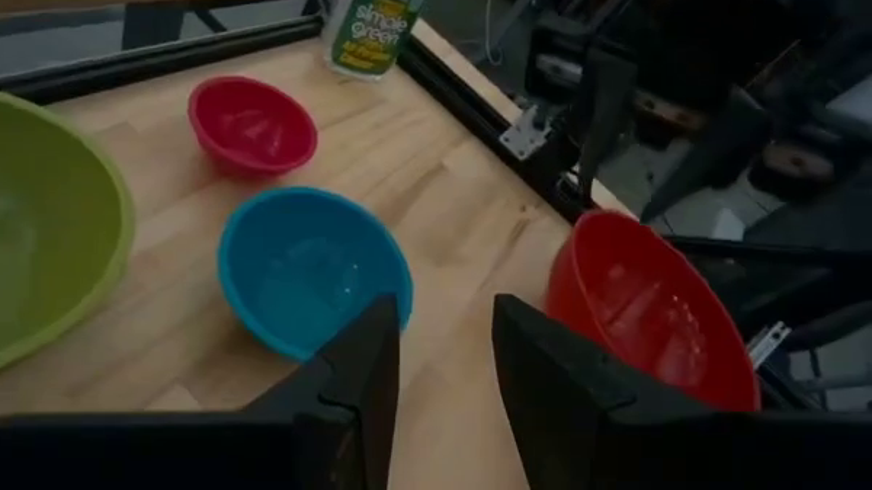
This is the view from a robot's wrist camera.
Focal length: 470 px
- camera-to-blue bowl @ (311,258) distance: 41.3 cm.
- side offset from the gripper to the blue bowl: 9.8 cm left.
